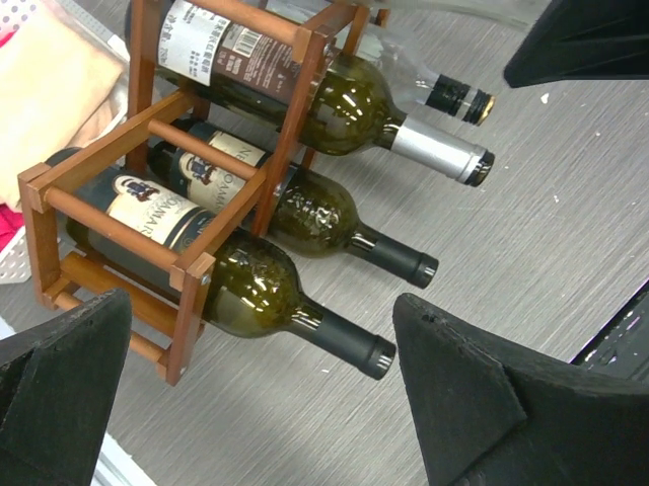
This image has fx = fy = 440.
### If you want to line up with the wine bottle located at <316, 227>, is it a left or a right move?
My answer: right.

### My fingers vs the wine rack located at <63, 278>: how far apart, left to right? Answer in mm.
Roughly 157mm left for the wine rack located at <63, 278>.

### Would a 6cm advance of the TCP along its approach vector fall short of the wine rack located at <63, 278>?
Yes

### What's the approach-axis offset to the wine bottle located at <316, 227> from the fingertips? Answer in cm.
It's 16.7cm.

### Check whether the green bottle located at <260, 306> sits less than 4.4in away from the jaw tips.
No

